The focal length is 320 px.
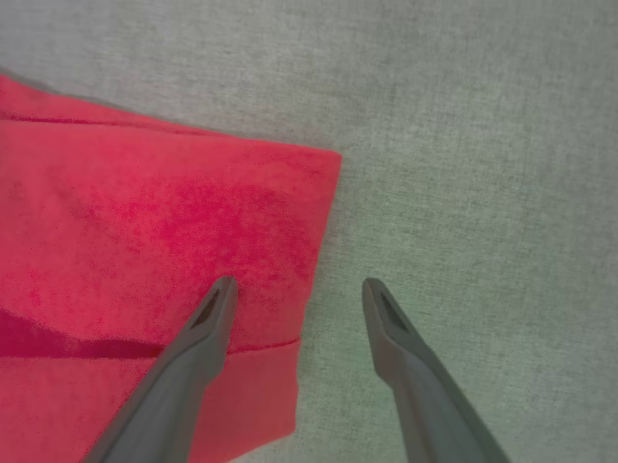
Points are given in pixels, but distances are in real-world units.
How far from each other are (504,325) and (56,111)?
208 mm

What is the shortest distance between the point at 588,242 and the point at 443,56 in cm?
9.8

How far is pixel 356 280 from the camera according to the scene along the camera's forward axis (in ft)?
0.442

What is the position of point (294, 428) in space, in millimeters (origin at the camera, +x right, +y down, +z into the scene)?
(-7, 89, 142)

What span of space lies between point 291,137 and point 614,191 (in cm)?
13.7

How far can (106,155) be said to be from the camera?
0.403 ft

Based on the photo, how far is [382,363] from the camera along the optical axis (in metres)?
0.084

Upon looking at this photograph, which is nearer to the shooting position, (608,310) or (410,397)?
(410,397)

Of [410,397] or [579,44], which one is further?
[579,44]

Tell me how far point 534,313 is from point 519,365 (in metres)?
0.023

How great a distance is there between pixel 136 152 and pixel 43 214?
0.051 metres

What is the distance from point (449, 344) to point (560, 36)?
13.9 cm

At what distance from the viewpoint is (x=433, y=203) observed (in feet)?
0.436

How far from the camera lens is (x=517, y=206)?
5.24 inches

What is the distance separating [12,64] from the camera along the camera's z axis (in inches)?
5.24

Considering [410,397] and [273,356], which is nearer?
[410,397]

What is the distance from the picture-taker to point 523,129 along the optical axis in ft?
0.436

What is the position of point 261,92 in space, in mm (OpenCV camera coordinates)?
(-20, -58, 132)

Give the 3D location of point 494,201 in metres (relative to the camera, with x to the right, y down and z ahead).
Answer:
(0.076, -0.012, 0.133)

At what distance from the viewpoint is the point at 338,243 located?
13.4 centimetres

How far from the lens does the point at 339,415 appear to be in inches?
5.53
